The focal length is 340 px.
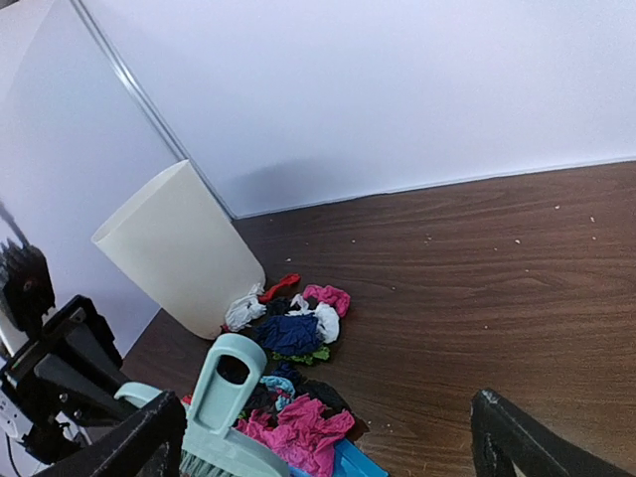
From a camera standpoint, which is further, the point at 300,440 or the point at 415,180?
the point at 415,180

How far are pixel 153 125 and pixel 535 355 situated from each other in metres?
1.009

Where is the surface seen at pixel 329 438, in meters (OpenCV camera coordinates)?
(0.007, 0.206, 0.302)

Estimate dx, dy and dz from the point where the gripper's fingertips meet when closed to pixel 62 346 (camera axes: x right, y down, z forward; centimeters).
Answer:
(-17.8, 2.0, 8.0)

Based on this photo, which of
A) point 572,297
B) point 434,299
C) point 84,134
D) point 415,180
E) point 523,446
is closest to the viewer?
point 523,446

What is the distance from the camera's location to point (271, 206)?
89.5 centimetres

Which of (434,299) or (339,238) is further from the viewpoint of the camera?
(339,238)

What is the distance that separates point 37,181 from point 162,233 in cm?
47.2

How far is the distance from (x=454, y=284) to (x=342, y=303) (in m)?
0.155

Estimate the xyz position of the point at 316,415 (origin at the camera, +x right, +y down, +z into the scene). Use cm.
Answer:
(-0.7, 19.1, 32.4)

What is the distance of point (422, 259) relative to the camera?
468 mm

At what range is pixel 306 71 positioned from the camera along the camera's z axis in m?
0.577

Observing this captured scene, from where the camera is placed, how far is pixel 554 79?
38.3 cm

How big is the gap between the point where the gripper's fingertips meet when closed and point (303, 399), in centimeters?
29.3

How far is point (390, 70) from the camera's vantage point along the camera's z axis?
507 mm

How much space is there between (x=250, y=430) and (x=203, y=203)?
0.345 meters

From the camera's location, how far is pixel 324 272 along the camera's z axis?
0.561 meters

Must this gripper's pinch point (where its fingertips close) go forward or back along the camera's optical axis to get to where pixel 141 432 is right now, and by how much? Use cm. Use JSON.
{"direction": "back", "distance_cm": 2.4}

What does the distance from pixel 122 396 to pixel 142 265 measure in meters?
0.337

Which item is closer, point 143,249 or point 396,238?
point 143,249

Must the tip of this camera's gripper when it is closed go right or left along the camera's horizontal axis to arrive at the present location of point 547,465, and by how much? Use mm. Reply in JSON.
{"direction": "right", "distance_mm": 48}

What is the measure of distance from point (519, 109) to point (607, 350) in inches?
14.89

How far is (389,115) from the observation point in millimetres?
569

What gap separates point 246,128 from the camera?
2.449 feet

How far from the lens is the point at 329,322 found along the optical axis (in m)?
0.438

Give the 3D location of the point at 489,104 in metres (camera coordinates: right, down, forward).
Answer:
(0.266, -0.210, 0.466)

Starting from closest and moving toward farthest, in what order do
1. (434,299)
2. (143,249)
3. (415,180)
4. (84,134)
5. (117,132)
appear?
1. (434,299)
2. (143,249)
3. (415,180)
4. (84,134)
5. (117,132)
